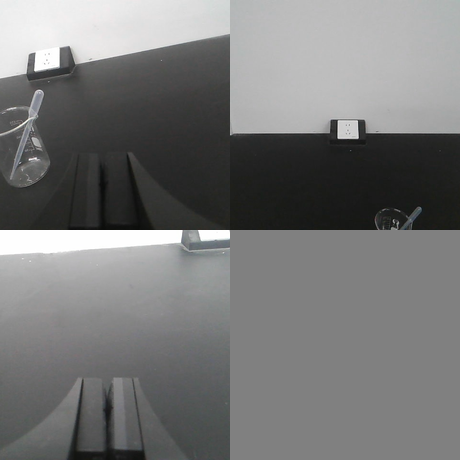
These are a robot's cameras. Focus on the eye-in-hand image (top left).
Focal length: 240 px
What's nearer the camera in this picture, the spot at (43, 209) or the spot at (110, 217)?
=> spot at (110, 217)
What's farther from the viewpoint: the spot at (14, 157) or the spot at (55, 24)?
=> spot at (55, 24)
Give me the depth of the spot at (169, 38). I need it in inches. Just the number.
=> 31
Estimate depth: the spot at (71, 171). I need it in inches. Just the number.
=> 4
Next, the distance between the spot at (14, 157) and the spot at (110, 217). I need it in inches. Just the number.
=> 11
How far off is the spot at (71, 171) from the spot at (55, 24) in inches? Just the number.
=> 30
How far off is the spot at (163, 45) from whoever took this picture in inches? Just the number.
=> 31
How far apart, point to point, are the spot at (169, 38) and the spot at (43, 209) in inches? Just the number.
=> 26
